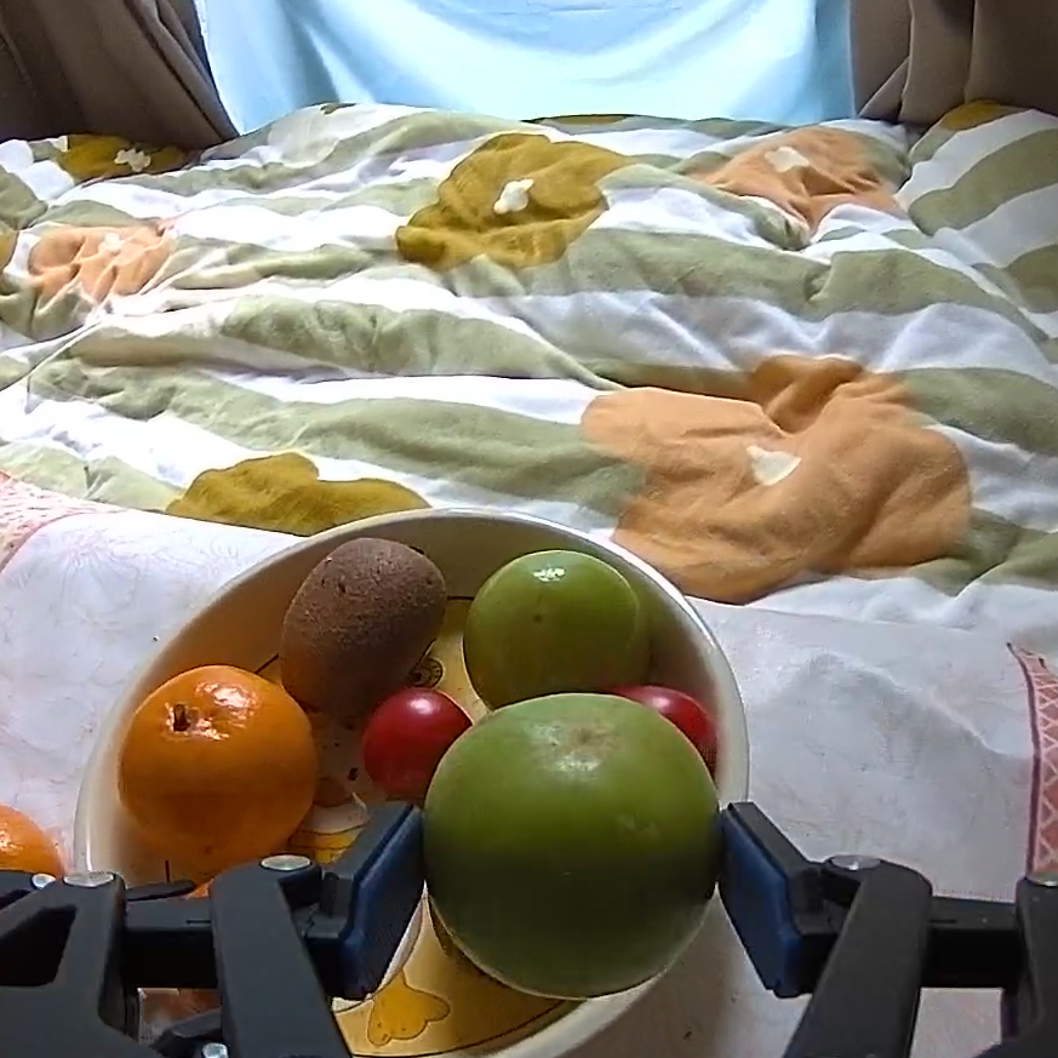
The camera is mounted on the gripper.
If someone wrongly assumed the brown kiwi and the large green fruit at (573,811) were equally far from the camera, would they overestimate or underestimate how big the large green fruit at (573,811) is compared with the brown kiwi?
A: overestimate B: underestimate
A
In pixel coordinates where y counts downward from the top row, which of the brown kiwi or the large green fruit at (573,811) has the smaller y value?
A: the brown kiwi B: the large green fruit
A
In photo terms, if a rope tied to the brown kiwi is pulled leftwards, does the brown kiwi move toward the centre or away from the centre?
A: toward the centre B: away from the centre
B
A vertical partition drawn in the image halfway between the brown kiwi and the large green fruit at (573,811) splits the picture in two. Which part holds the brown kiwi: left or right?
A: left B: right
A
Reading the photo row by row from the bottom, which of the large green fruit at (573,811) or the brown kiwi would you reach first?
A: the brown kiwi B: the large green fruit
B
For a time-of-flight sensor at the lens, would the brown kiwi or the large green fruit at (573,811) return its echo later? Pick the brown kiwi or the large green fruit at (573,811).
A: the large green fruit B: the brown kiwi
B
